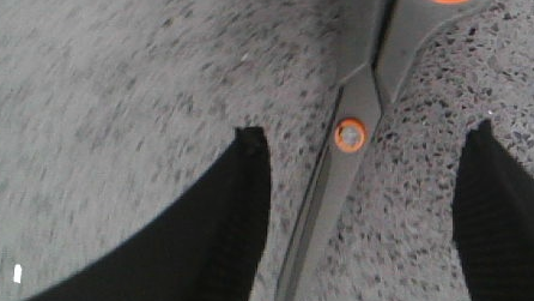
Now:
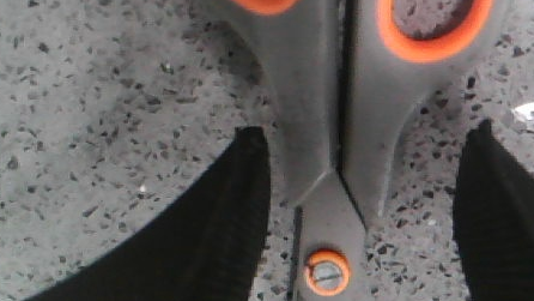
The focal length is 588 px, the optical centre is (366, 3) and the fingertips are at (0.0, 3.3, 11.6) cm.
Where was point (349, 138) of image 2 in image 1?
[384, 46]
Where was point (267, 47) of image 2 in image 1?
out of view
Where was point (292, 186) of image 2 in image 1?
[340, 71]
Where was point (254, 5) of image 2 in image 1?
out of view
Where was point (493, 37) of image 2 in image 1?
out of view
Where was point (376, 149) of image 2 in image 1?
[400, 54]
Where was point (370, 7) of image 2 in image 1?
out of view
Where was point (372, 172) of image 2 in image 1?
[394, 69]
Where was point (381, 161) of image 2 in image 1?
[401, 62]
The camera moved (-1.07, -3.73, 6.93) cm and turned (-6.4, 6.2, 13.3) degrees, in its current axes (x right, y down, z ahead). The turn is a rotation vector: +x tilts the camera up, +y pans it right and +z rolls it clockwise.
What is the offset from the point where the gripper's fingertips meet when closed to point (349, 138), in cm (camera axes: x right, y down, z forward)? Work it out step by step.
In image 1: (384, 46)
Lens distortion: small
Without the rotation = (384, 46) rotated by (6.4, -6.2, -13.3) degrees = (323, -17)
Parallax in y = -17 - 138 = -155 px
Pixels from centre = -17 - 3 = -20 px
Depth = (focal length × move down - pixels from centre × move ahead) / parallax = (588 × (-3.73) - (-20) × 6.93) / (-155) = (-2193.24 - (-138.6)) / (-155) = -2054.64 / (-155) = 13.3 cm
Right of the camera = (x - centre x) × depth / focal length = (349 - 366) × 13.3 / 588 = -0.4 cm
Down from the camera = (y - centre y) × depth / focal length = (138 - 3) × 13.3 / 588 = 3.1 cm
Offset = (right, down, depth) - fingertips = (-0.4, 3.1, 13.3) - (0.0, 3.3, 11.6) = (-0.4, -0.2, 1.7) cm
Would closing now pinch that exact spot? no
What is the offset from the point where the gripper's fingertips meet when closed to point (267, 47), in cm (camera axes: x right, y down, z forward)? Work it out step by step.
In image 1: out of view, so can't triangulate
Estimated depth ≈ 12.7 cm
Right of the camera = (x - centre x) × depth / focal length = (267 - 366) × 12.7 / 588 = -2.1 cm
Down from the camera = (y - centre y) × depth / focal length = (47 - 3) × 12.7 / 588 = 1.0 cm
Offset = (right, down, depth) - fingertips = (-2.1, 1.0, 12.7) - (0.0, 3.3, 11.6) = (-2.1, -2.3, 1.1) cm
Would closing now pinch that exact spot? no
